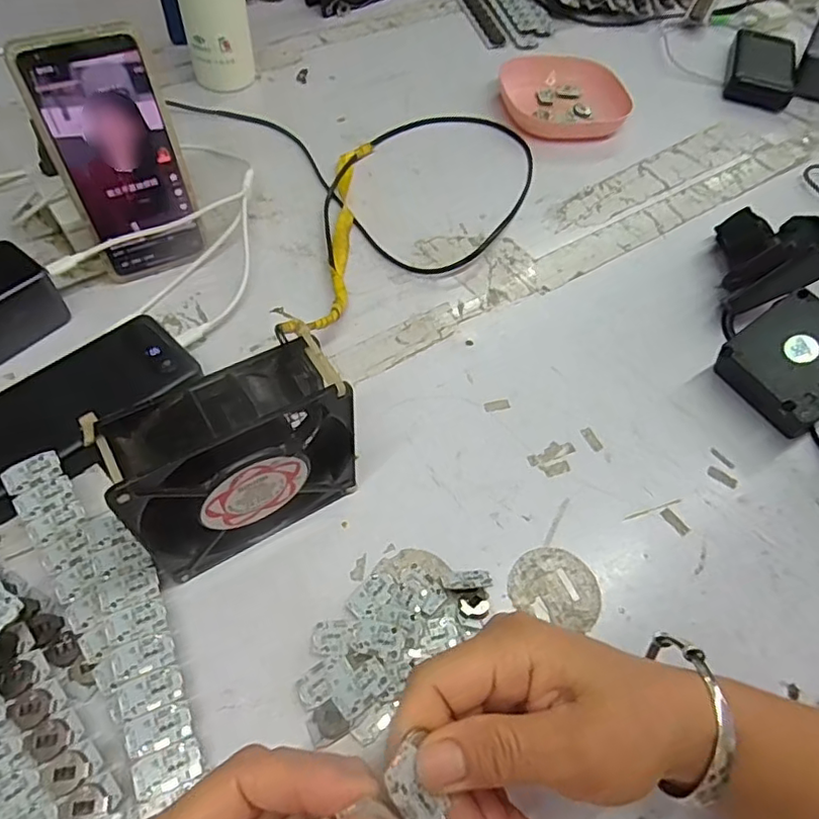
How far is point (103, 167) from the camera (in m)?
0.41
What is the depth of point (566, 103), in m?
0.62
